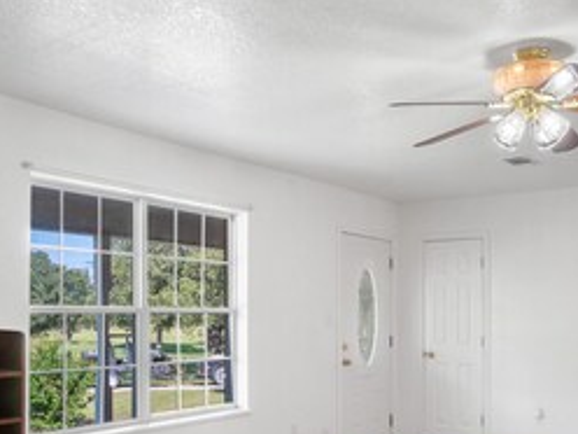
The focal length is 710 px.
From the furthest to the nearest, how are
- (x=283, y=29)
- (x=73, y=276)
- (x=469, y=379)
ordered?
(x=469, y=379) → (x=73, y=276) → (x=283, y=29)

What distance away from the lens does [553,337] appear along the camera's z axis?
20.8ft

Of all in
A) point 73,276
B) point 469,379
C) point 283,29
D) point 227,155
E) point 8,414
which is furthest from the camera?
point 469,379

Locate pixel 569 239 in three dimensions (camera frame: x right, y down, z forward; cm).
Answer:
(256, 21, 640)

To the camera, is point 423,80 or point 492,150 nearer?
point 423,80

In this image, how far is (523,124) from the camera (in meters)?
3.24

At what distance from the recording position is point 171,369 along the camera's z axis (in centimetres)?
495

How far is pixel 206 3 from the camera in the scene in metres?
2.92

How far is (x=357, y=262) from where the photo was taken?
22.5ft

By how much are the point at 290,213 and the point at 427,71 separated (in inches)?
104

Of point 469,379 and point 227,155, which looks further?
point 469,379

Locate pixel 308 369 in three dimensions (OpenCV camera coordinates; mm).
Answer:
(177, 1318, 6004)

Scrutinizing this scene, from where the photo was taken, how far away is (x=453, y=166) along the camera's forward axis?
18.7 ft

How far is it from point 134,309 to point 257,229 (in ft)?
4.43

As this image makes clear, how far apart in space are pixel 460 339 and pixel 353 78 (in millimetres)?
3956

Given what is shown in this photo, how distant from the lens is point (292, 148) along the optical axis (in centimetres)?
516

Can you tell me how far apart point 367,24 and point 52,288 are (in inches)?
96.4

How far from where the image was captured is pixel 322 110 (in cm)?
425

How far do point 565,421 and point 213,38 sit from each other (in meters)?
4.81

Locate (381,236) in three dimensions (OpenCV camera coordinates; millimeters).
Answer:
(932, 218, 7147)

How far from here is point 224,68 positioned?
3.61 metres

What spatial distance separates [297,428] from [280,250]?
1.49m
